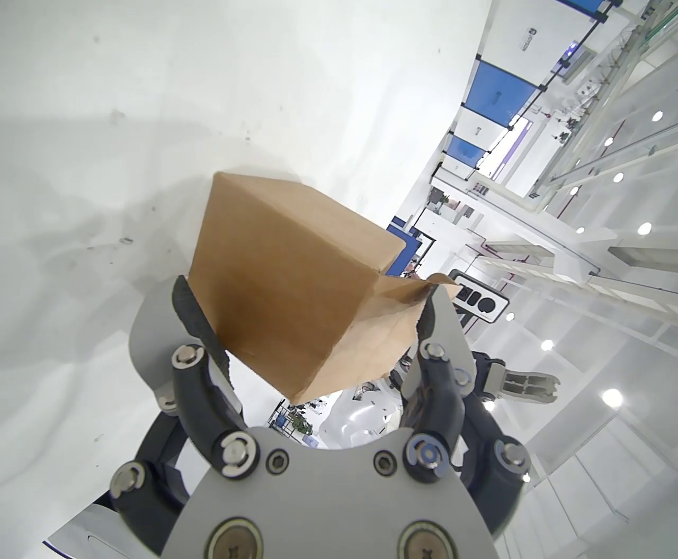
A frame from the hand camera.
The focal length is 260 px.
(1) Range to the spot at pixel (135, 214)?
[A] 3.4 inches
[B] 1.2 inches
[C] 2.0 inches
Solution: [A]
(2) How far back from the lens is the spot at pixel (508, 209)?
[A] 787.6 inches
[B] 223.8 inches
[C] 419.8 inches
[D] 119.3 inches
Solution: [B]
(3) quick q: the spot at pixel (128, 300) under 1.7 inches from the cam?
[A] Yes
[B] No
Solution: [B]
(4) Is the spot at pixel (308, 348) less than 3 inches out from the lens?
[A] Yes
[B] No
Solution: [B]
